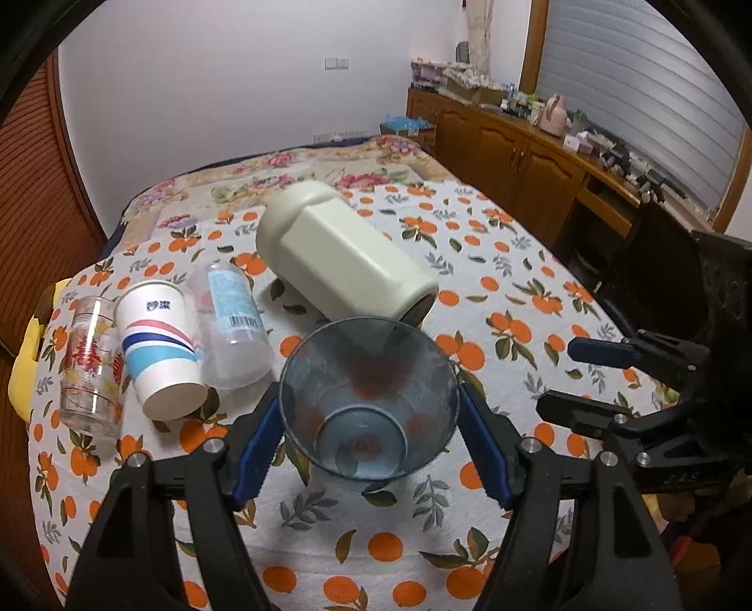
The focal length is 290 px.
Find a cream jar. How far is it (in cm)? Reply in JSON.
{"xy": [343, 256], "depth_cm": 18.7}
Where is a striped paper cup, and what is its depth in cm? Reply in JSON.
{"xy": [160, 348], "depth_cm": 14.8}
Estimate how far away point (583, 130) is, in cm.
102.2
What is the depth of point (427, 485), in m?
0.162
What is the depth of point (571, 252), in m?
1.299
